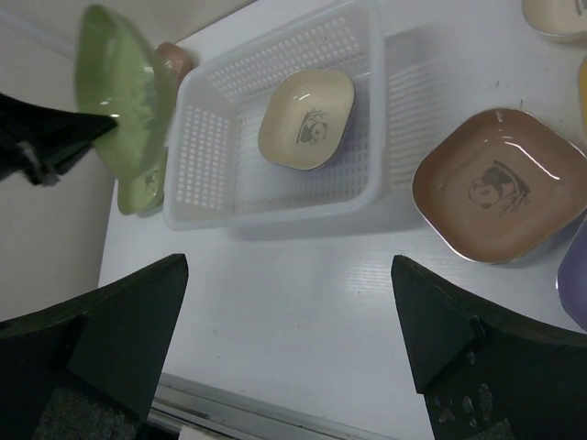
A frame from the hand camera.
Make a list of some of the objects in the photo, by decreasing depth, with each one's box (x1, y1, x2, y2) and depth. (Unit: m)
1. white plastic basket: [164, 0, 386, 230], 0.610 m
2. beige bowl: [258, 70, 355, 170], 0.539 m
3. brown bowl: [413, 108, 587, 263], 0.383 m

